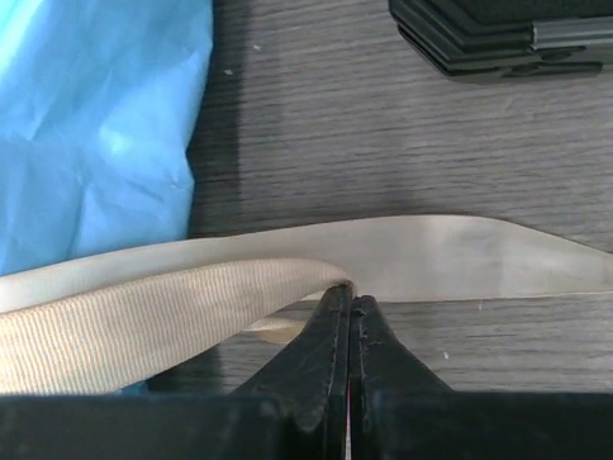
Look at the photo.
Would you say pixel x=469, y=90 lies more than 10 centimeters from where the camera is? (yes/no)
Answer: Yes
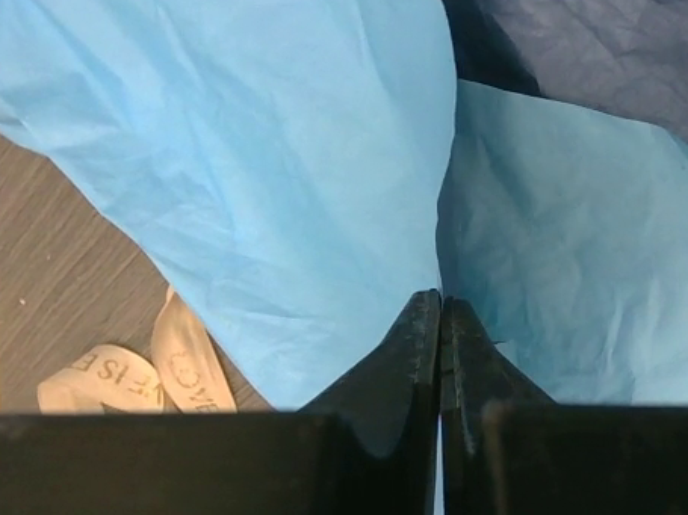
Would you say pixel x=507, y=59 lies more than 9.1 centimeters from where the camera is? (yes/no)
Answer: Yes
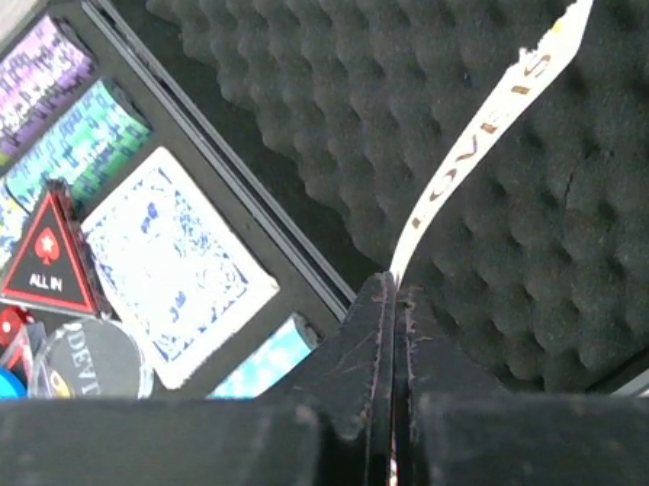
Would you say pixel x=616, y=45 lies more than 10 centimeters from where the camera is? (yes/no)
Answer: Yes
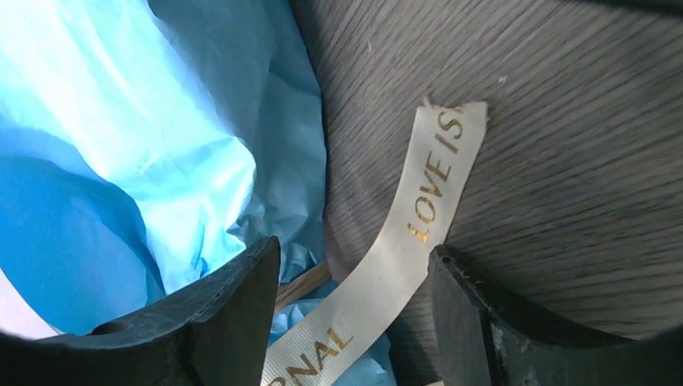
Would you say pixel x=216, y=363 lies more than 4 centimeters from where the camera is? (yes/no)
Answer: Yes
